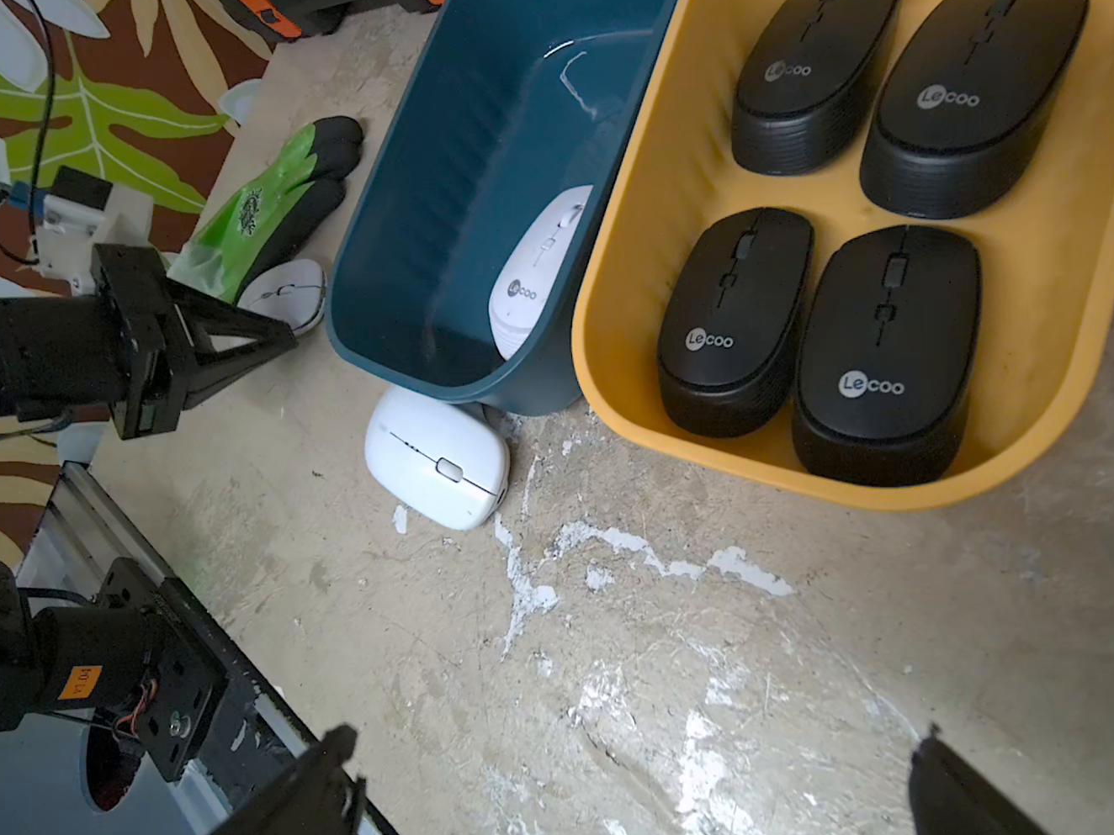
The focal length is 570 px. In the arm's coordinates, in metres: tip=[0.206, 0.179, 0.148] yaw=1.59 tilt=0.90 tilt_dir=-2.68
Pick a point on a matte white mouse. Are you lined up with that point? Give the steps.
Matte white mouse: pixel (436, 455)
Going straight down, the gripper lands at: (800, 709)
Error right in the picture ~ -0.171 m
Error up in the picture ~ 0.109 m
Picture right, in the arm's axes = (cos(yaw), sin(yaw)) = (cos(1.59), sin(1.59)) = (-0.019, 1.000)
Picture up, in the arm's axes = (-sin(yaw), cos(yaw)) = (-1.000, -0.019)
Move = error right * picture right + error up * picture up = -0.171 * (-0.019, 1.000) + 0.109 * (-1.000, -0.019) = (-0.106, -0.173) m
Target = tip + move = (0.206, 0.179) + (-0.106, -0.173) = (0.100, 0.006) m
Distance to move = sqrt((-0.106)**2 + (-0.173)**2) = 0.203 m
Lined up (within 0.02 m)? 0.203 >= 0.02, so no
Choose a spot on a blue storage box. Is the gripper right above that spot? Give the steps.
Blue storage box: pixel (520, 104)
Going straight down, the gripper lands at: (800, 709)
Error right in the picture ~ -0.142 m
Error up in the picture ~ 0.330 m
Picture right, in the arm's axes = (cos(yaw), sin(yaw)) = (cos(1.59), sin(1.59)) = (-0.019, 1.000)
Picture up, in the arm's axes = (-sin(yaw), cos(yaw)) = (-1.000, -0.019)
Move = error right * picture right + error up * picture up = -0.142 * (-0.019, 1.000) + 0.330 * (-1.000, -0.019) = (-0.327, -0.148) m
Target = tip + move = (0.206, 0.179) + (-0.327, -0.148) = (-0.121, 0.031) m
Distance to move = sqrt((-0.327)**2 + (-0.148)**2) = 0.359 m
Lined up (within 0.02 m)? 0.359 >= 0.02, so no
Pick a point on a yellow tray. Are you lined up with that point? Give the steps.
Yellow tray: pixel (1053, 237)
Going straight down, the gripper lands at: (800, 709)
Error right in the picture ~ 0.105 m
Error up in the picture ~ 0.152 m
Picture right, in the arm's axes = (cos(yaw), sin(yaw)) = (cos(1.59), sin(1.59)) = (-0.019, 1.000)
Picture up, in the arm's axes = (-sin(yaw), cos(yaw)) = (-1.000, -0.019)
Move = error right * picture right + error up * picture up = 0.105 * (-0.019, 1.000) + 0.152 * (-1.000, -0.019) = (-0.154, 0.102) m
Target = tip + move = (0.206, 0.179) + (-0.154, 0.102) = (0.052, 0.281) m
Distance to move = sqrt((-0.154)**2 + 0.102**2) = 0.185 m
Lined up (within 0.02 m)? 0.185 >= 0.02, so no
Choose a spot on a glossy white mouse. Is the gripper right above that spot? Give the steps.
Glossy white mouse: pixel (526, 279)
Going straight down, the gripper lands at: (800, 709)
Error right in the picture ~ -0.110 m
Error up in the picture ~ 0.185 m
Picture right, in the arm's axes = (cos(yaw), sin(yaw)) = (cos(1.59), sin(1.59)) = (-0.019, 1.000)
Picture up, in the arm's axes = (-sin(yaw), cos(yaw)) = (-1.000, -0.019)
Move = error right * picture right + error up * picture up = -0.110 * (-0.019, 1.000) + 0.185 * (-1.000, -0.019) = (-0.183, -0.114) m
Target = tip + move = (0.206, 0.179) + (-0.183, -0.114) = (0.023, 0.065) m
Distance to move = sqrt((-0.183)**2 + (-0.114)**2) = 0.216 m
Lined up (within 0.02 m)? 0.216 >= 0.02, so no
